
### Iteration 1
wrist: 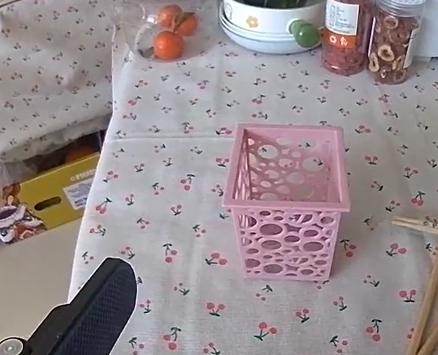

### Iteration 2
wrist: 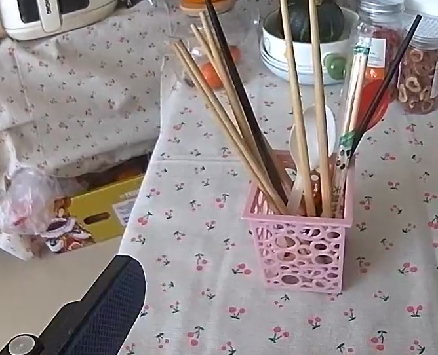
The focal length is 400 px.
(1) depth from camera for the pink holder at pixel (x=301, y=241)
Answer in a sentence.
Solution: Judging by eye, the pink holder at pixel (x=301, y=241) is 29.5 centimeters from the camera.
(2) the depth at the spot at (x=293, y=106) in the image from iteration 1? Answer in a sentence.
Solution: The distance from the camera to the spot at (x=293, y=106) in the image from iteration 1 is 45.8 centimeters.
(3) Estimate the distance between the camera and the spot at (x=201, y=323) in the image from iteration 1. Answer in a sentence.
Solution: The spot at (x=201, y=323) in the image from iteration 1 has a depth from the camera of 29.7 centimeters.
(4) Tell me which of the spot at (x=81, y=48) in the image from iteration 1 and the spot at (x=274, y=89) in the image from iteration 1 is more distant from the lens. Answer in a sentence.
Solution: Measured from the camera, the farther of the spot at (x=81, y=48) in the image from iteration 1 and the spot at (x=274, y=89) in the image from iteration 1 is the spot at (x=81, y=48) in the image from iteration 1.
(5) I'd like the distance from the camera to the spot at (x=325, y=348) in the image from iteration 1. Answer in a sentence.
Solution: From the lens, the spot at (x=325, y=348) in the image from iteration 1 is about 27.0 centimeters away.
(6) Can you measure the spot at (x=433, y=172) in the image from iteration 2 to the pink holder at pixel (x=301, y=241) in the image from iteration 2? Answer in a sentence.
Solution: Taking depth into account, the spot at (x=433, y=172) in the image from iteration 2 and the pink holder at pixel (x=301, y=241) in the image from iteration 2 are 22.2 centimeters apart.
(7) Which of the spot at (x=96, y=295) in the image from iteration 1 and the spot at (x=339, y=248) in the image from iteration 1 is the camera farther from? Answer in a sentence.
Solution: Given the spot at (x=96, y=295) in the image from iteration 1 and the spot at (x=339, y=248) in the image from iteration 1, the farther one from the lens is the spot at (x=339, y=248) in the image from iteration 1.
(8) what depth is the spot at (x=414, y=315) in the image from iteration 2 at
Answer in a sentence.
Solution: The spot at (x=414, y=315) in the image from iteration 2 is at a depth of 29.7 centimeters.
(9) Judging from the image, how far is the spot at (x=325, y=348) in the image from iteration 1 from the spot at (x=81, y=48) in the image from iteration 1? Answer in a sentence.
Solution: The vector from the spot at (x=325, y=348) in the image from iteration 1 to the spot at (x=81, y=48) in the image from iteration 1 has a length of 59.5 centimeters.
